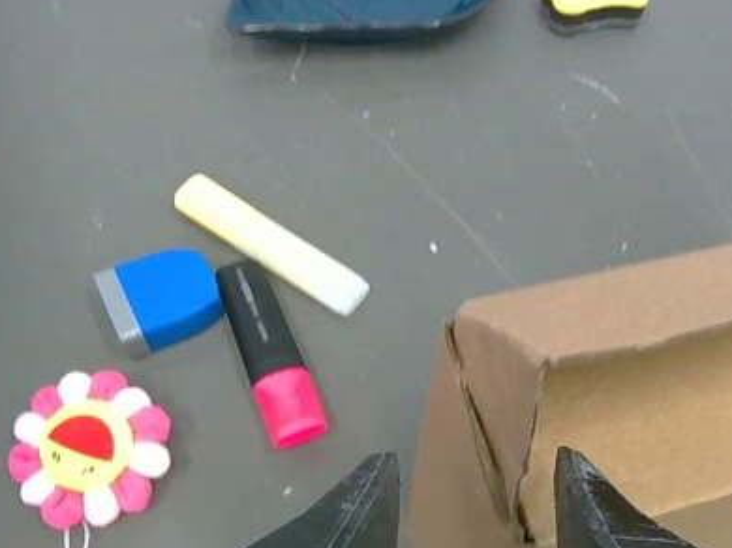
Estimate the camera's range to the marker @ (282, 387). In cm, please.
Around 34.6 centimetres

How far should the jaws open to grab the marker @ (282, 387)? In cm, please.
Around 2.7 centimetres

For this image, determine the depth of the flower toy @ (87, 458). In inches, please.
Around 12.5 inches

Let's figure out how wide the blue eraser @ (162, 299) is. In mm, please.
Around 53 millimetres

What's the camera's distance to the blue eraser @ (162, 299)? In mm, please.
Around 355 millimetres

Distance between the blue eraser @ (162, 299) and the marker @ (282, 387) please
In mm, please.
Around 75 millimetres

